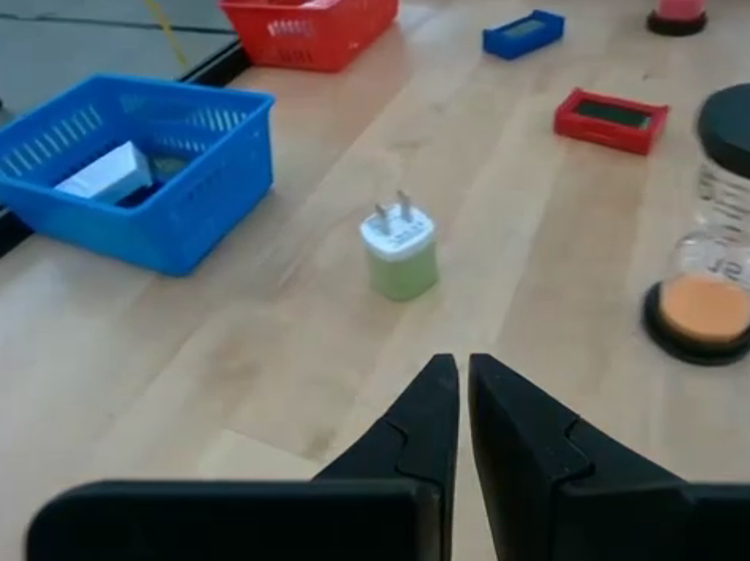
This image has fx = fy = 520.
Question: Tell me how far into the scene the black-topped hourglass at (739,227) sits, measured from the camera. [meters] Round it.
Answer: Estimated at 0.17 m.

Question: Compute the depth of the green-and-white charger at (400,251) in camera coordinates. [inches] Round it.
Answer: About 9 in.

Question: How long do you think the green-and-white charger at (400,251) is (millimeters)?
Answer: It measures roughly 46 mm.

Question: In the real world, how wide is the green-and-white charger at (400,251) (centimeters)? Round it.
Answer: Looks like 3 cm.

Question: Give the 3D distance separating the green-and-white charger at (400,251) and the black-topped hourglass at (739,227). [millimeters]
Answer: roughly 128 mm

